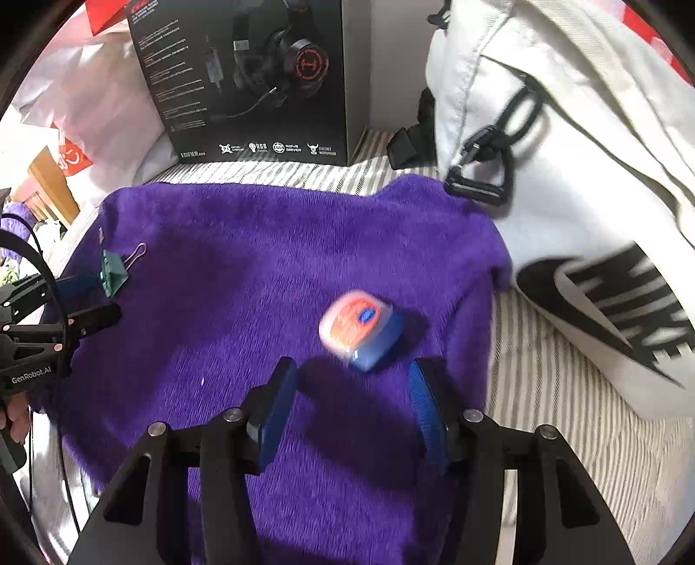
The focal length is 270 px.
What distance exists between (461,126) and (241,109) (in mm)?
186

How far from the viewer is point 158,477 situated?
4.3 centimetres

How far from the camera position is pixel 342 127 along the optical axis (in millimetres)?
185

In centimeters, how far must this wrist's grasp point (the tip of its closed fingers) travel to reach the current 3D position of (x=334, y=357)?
1.3

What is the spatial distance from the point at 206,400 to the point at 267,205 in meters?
0.121

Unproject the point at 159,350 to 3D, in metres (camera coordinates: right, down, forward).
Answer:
(-0.124, 0.035, 0.134)

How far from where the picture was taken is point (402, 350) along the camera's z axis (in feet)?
0.436

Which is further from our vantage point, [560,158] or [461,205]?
[461,205]

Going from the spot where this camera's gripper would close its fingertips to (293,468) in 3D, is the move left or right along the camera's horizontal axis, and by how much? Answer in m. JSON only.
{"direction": "left", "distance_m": 0.030}

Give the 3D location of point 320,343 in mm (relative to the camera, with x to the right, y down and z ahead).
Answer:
(-17, 25, 136)

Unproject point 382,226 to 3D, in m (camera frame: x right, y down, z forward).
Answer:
(0.016, -0.038, 0.144)

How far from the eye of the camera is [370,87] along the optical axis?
212 millimetres

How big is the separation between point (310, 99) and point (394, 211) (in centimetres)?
12.2

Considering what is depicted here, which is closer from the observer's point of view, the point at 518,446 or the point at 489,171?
the point at 518,446

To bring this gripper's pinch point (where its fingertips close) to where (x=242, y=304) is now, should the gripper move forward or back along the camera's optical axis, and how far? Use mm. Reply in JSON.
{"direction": "forward", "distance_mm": 20}

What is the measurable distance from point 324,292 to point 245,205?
0.079 metres

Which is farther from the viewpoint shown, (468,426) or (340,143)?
(340,143)

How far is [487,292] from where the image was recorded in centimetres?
11.3

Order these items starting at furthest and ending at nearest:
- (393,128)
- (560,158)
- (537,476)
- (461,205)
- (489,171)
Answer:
(393,128)
(461,205)
(489,171)
(560,158)
(537,476)

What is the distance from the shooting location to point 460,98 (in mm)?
96

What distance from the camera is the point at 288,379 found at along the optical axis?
0.104 meters

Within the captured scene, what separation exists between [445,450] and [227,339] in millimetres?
125

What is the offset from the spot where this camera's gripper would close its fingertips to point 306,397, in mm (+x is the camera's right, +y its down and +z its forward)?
(-25, 14, -6)

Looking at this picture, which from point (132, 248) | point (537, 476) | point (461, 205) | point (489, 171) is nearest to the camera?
point (537, 476)

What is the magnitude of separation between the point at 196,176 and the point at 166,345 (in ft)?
0.630

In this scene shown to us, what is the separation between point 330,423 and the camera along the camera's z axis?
0.384 ft

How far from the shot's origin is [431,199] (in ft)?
0.454
